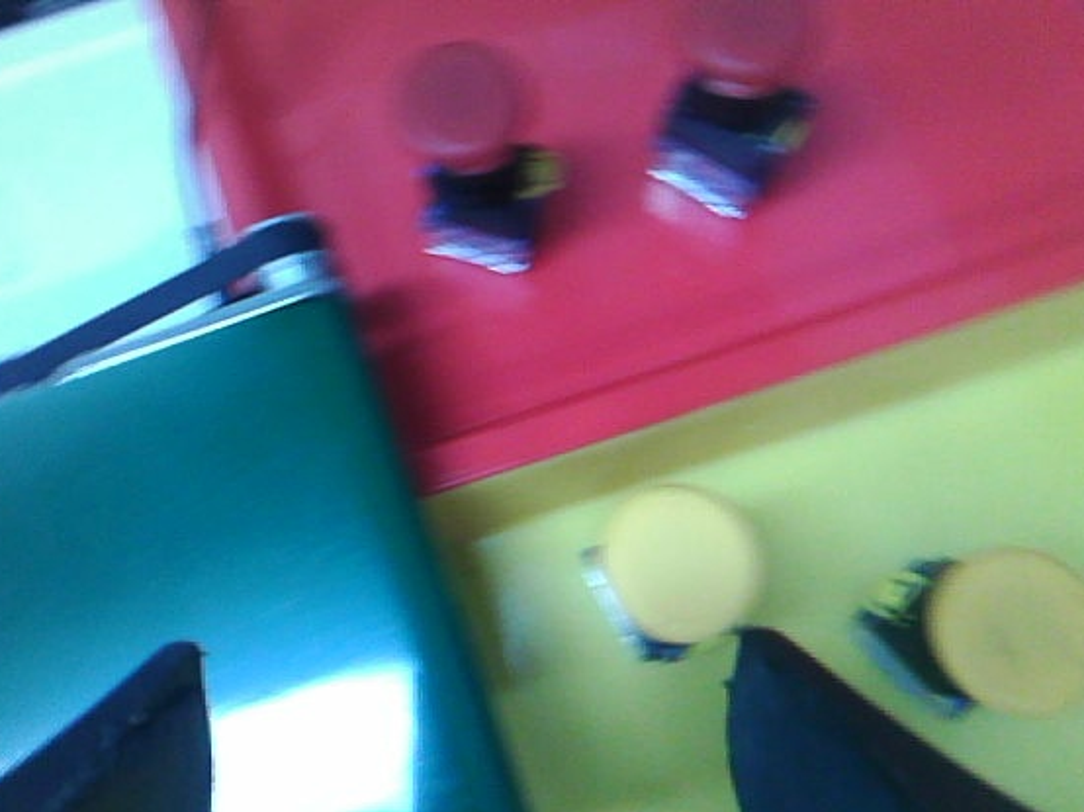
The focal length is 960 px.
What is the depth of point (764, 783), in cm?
10.4
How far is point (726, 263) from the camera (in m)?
0.329
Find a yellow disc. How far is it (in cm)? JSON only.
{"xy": [1008, 615], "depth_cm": 22.3}
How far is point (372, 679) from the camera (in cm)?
23.8
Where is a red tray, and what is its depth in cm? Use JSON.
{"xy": [934, 204], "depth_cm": 32.8}
